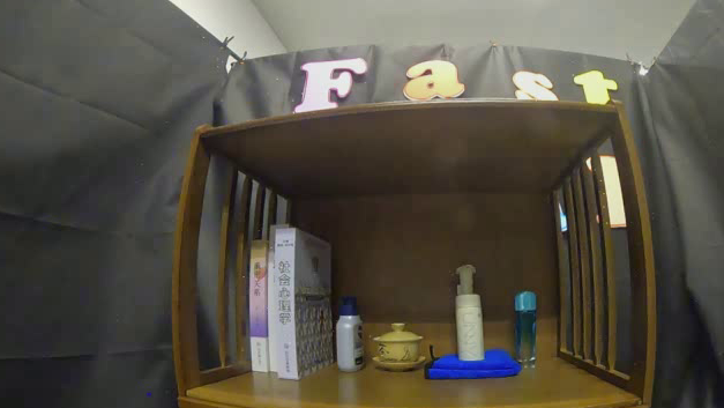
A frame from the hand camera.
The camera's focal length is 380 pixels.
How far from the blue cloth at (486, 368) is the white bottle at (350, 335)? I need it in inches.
~8.7 inches.
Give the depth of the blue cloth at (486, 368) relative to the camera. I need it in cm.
~46.0 centimeters.
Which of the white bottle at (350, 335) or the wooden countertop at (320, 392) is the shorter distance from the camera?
The wooden countertop.
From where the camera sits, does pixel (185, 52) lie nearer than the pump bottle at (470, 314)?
Nope.
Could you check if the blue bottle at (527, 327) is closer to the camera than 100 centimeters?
Yep.
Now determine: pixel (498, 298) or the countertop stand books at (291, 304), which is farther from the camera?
Pixel (498, 298).
